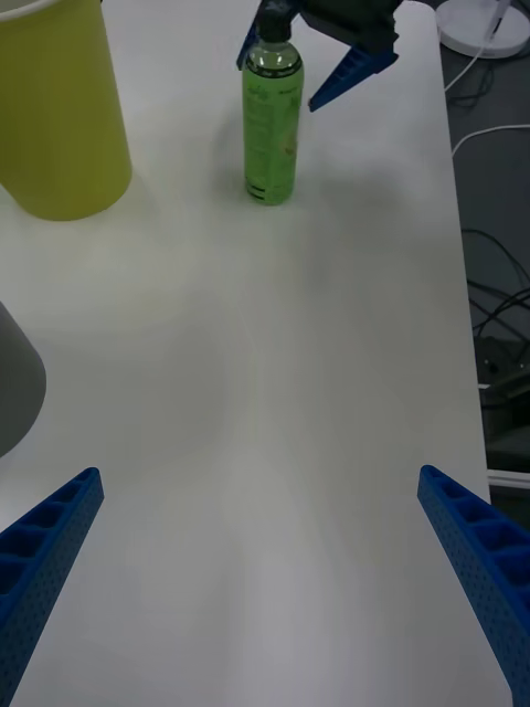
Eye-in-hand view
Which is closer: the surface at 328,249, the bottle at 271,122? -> The bottle at 271,122
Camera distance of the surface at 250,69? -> Approx. 39 centimetres
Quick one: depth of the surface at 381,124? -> Approx. 59 centimetres
